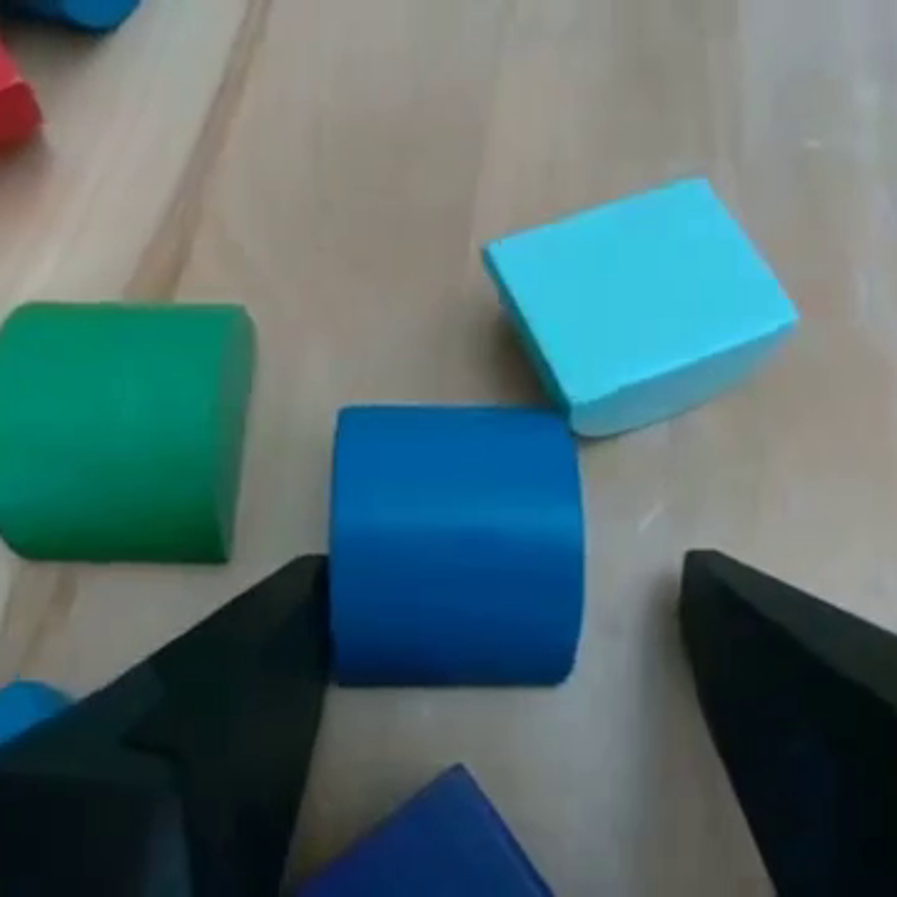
Suppose something hits the blue round-topped block at 457,541 on the side opposite the light-blue cube at 641,297. Does the blue round-topped block at 457,541 move right or left in the image?
Right
Printing this photo line by line beginning at the top, would the light-blue cube at 641,297 start printing earlier than the green round-topped block at 110,462?
Yes
After a quarter turn counterclockwise, is the blue round-topped block at 457,541 above or below the green round-topped block at 110,462?
Above
From the camera's view, does putting your hand on the right side of the light-blue cube at 641,297 and pushing move the light-blue cube at 641,297 toward the green round-topped block at 110,462?
Yes
Which is nearer to bumping into the top border of the picture: the light-blue cube at 641,297 or the blue round-topped block at 457,541?
The light-blue cube
